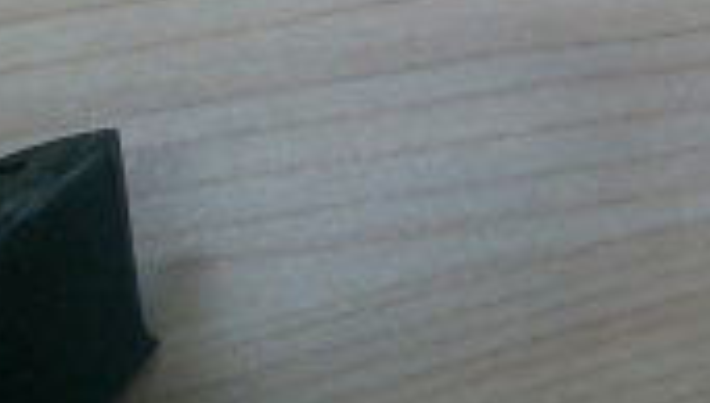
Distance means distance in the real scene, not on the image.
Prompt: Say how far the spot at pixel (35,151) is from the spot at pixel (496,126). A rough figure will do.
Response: 52 mm

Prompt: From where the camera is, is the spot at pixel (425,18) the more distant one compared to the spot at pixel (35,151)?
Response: yes

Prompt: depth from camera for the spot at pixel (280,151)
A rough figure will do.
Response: 112 mm

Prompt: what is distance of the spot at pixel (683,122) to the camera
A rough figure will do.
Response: 106 mm

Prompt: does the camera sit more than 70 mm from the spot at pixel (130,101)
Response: yes

